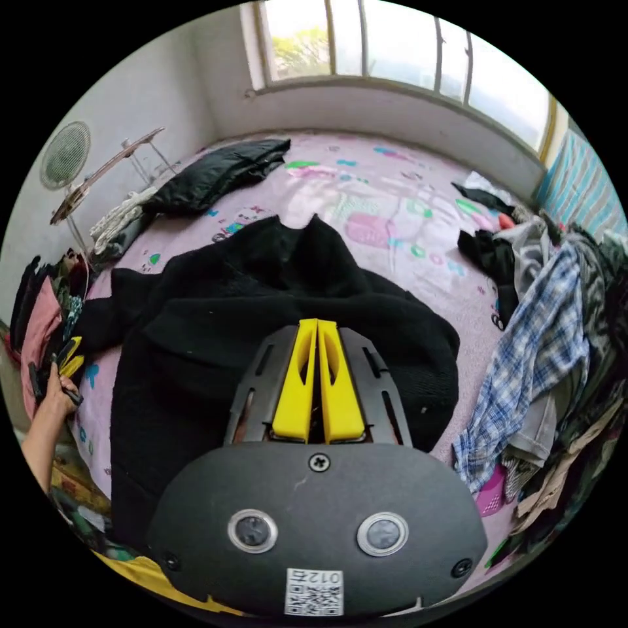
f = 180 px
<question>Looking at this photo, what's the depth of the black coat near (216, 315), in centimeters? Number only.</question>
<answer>21.8</answer>
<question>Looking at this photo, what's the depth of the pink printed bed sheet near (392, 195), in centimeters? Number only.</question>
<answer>48.5</answer>
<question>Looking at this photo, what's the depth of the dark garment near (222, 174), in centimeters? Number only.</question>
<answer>45.6</answer>
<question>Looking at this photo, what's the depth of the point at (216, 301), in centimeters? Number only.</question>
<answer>22.5</answer>
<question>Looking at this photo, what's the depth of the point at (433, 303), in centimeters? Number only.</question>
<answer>31.1</answer>
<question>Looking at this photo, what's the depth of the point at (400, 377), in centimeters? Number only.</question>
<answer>17.6</answer>
